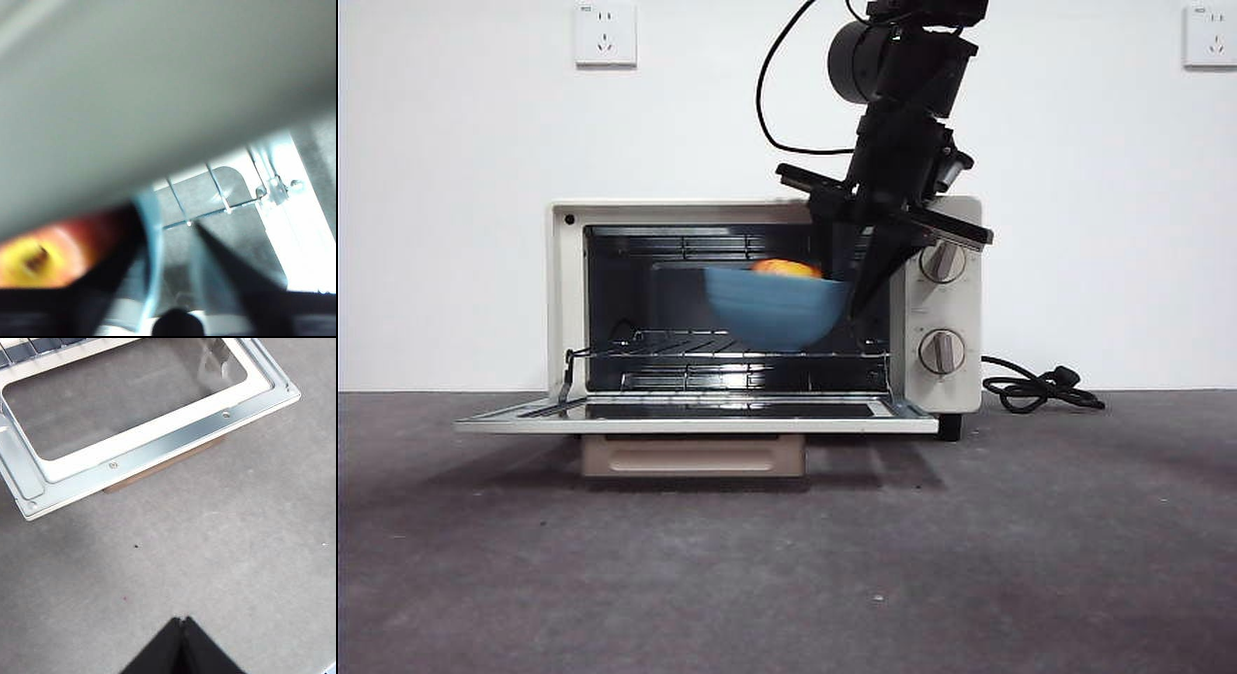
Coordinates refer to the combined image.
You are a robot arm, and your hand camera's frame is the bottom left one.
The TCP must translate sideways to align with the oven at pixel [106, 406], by 0.077 meters left.
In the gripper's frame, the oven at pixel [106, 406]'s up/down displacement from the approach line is 0.044 meters up.
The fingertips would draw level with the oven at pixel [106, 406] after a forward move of 0.365 meters.
